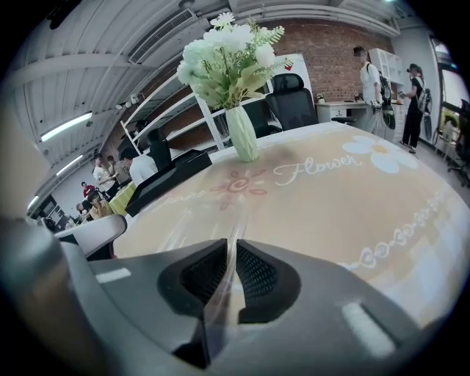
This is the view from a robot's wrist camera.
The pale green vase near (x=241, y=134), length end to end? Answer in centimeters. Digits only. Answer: 12.4
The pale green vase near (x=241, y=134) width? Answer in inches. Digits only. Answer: 2.2
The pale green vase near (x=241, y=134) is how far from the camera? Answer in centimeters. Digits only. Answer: 22.1
